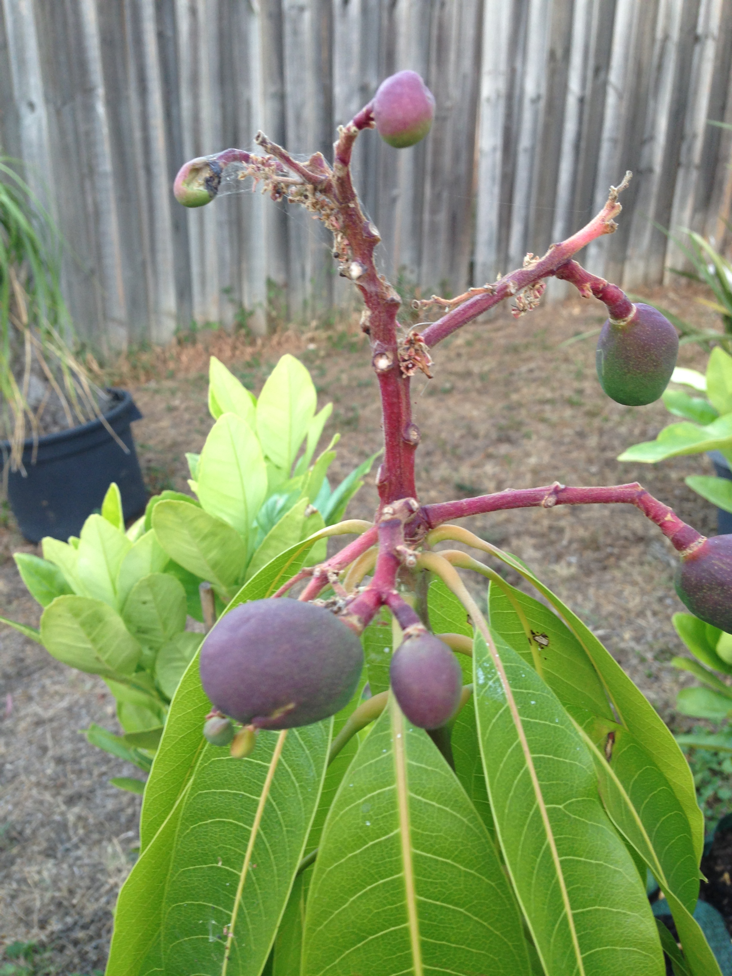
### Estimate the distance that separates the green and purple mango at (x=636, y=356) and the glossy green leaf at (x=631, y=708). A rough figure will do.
~14 cm

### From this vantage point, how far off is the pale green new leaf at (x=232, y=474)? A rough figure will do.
~50 cm

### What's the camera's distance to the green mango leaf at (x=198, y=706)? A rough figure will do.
~37 cm

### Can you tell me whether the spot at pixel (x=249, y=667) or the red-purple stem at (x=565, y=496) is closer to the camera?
the spot at pixel (x=249, y=667)

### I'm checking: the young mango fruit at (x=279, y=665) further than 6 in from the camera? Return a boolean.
true

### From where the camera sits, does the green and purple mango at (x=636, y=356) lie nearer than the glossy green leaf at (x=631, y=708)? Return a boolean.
true

